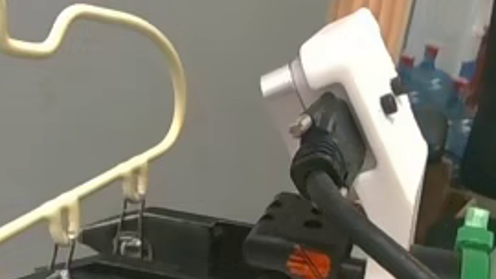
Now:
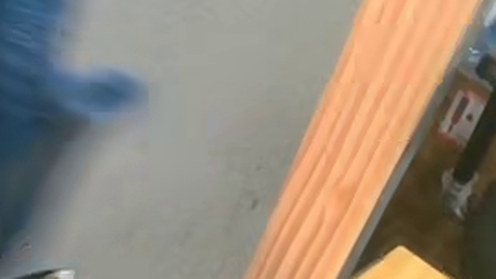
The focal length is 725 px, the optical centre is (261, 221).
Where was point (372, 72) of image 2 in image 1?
hidden
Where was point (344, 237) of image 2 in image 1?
out of view
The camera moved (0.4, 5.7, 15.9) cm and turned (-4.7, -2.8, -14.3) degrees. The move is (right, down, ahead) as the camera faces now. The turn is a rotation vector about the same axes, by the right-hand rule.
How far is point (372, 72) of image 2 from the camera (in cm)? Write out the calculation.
Same point in image 1: hidden, so can't triangulate
Depth ≈ 32.4 cm
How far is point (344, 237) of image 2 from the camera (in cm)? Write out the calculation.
Same point in image 1: out of view, so can't triangulate
Depth ≈ 37.1 cm
